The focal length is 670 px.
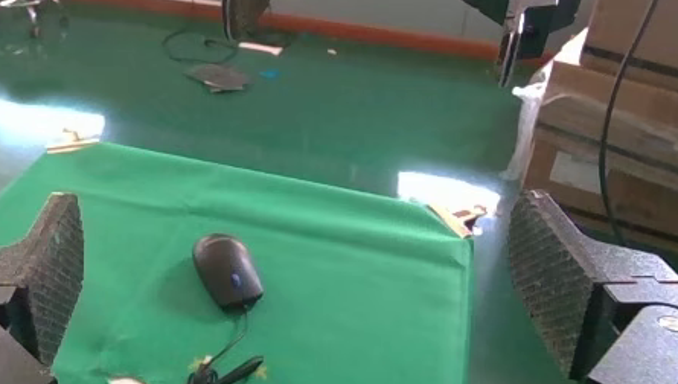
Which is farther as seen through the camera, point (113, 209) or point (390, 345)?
point (113, 209)

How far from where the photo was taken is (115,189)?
33.41 inches

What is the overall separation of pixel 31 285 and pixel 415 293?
66.5 centimetres

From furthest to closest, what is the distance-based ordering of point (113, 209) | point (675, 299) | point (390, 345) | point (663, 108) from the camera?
point (663, 108), point (113, 209), point (390, 345), point (675, 299)

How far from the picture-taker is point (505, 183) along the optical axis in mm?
2478

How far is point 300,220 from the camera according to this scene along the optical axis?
841 millimetres

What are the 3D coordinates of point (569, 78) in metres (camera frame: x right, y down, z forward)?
(0.646, -0.324, 1.966)

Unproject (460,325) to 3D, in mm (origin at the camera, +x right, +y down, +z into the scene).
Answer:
(127, 141, 727)

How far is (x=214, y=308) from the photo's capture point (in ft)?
2.28

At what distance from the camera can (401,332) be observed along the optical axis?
2.318ft

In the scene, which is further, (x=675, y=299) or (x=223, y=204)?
(x=223, y=204)

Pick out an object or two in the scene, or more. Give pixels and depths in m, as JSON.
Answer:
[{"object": "mouse", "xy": [227, 270], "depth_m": 0.708}]

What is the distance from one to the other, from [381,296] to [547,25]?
0.50 m

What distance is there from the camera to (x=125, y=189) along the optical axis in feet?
2.79

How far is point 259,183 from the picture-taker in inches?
35.35

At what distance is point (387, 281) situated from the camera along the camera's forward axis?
2.524 ft

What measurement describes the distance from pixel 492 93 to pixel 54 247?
121.79 inches

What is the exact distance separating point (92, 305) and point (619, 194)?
1771 millimetres
